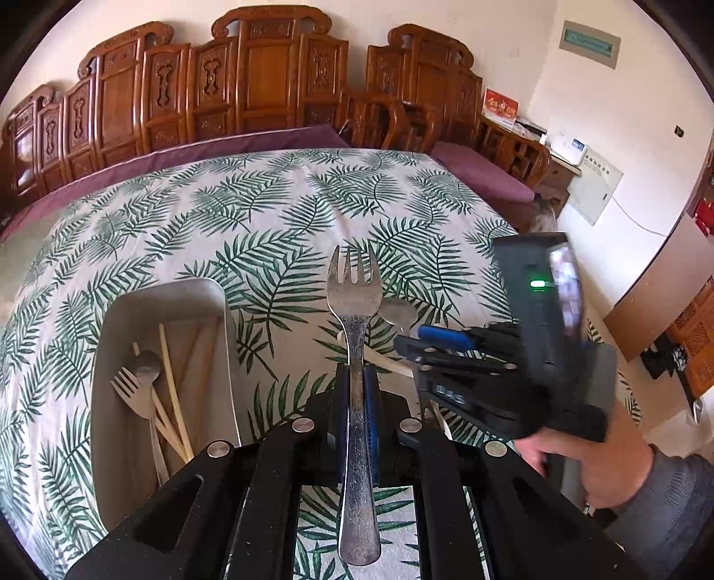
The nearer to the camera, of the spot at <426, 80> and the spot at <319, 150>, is the spot at <319, 150>.
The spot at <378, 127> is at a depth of 75.3 cm.
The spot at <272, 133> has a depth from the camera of 92.6 cm.
